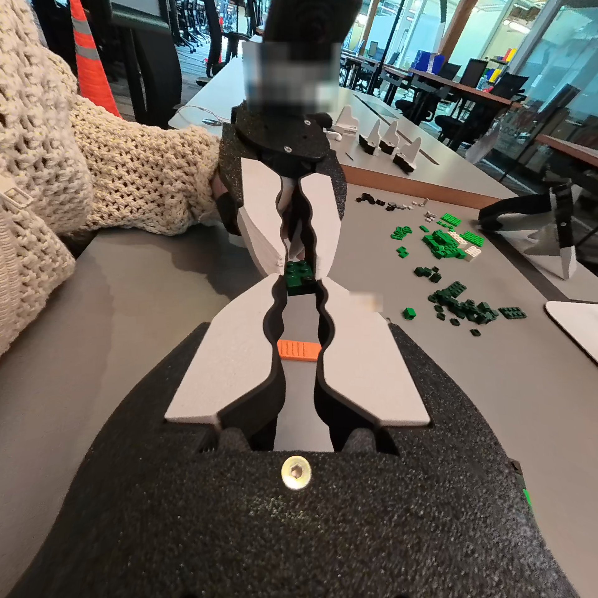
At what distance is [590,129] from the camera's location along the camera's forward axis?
3.279 meters

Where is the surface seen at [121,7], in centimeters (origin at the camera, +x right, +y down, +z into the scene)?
(-28.7, -47.1, 40.5)

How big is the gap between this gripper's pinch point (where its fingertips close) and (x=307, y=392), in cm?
9.1

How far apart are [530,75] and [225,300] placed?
6.175m

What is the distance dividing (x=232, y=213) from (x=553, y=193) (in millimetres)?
507

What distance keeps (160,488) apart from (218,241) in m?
0.265

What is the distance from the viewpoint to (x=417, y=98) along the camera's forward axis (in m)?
3.397

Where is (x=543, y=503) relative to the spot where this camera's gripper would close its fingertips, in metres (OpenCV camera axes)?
(0.166, 0.148, 0.027)

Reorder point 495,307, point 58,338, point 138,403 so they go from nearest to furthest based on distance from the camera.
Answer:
point 138,403, point 58,338, point 495,307

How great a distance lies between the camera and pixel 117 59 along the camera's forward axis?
2489mm

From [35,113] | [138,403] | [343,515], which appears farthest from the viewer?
[35,113]

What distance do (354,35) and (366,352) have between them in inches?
268.83

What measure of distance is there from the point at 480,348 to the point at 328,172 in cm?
23.1

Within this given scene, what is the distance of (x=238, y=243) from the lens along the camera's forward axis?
0.289 meters

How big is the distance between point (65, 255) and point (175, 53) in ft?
4.256

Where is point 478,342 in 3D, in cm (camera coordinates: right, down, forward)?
(19.0, 4.6, 26.5)

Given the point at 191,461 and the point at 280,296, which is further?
the point at 280,296

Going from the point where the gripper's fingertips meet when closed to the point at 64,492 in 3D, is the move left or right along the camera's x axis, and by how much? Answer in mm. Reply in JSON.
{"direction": "left", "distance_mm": 116}

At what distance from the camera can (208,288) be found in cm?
23.4

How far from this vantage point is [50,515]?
118mm

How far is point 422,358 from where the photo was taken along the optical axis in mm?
80

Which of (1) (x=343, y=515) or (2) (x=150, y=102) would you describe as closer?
(1) (x=343, y=515)

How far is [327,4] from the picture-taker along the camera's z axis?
0.130 m

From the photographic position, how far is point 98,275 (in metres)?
0.216

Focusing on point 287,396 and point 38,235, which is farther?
point 287,396

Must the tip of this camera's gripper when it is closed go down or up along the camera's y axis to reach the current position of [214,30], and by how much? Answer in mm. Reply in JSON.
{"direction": "up", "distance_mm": 2380}

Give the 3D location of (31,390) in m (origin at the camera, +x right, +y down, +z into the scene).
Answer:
(-0.160, 0.055, 0.150)
